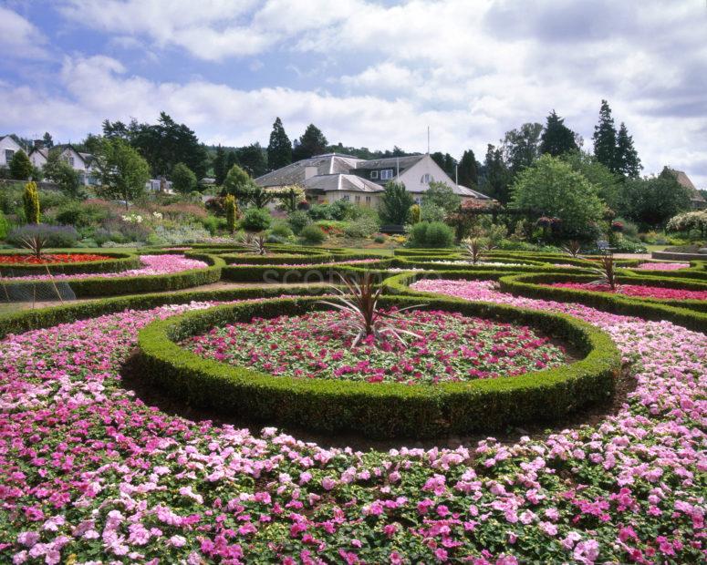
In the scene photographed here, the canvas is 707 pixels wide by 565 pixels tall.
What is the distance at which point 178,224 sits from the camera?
88.9 feet

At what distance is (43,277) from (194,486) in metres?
9.13

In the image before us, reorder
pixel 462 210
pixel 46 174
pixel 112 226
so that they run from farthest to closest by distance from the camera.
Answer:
1. pixel 46 174
2. pixel 462 210
3. pixel 112 226

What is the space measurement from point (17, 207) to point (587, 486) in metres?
30.2

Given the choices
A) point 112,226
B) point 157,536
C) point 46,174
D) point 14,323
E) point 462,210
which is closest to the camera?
point 157,536

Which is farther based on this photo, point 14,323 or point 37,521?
point 14,323

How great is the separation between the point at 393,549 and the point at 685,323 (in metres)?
6.22

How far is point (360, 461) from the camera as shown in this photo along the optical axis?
3486mm

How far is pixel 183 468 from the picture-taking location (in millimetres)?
3348

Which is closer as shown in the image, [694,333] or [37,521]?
[37,521]

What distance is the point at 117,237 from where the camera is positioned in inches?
871

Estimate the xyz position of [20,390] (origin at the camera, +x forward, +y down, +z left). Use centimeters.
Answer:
(451, 92, 284)

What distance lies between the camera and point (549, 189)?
29.5 m

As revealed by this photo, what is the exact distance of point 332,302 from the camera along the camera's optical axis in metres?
7.94

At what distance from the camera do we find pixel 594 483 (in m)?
3.25

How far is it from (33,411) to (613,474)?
4211 millimetres

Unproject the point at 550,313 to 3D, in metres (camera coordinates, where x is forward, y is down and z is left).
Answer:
(7.07, 0.41, -2.64)

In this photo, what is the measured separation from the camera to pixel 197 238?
2444cm

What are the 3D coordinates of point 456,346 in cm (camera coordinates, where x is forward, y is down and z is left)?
(582, 71, -113)

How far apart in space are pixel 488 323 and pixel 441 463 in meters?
4.05

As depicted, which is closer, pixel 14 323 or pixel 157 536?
pixel 157 536

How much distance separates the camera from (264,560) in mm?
2539

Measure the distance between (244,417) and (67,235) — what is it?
18606mm
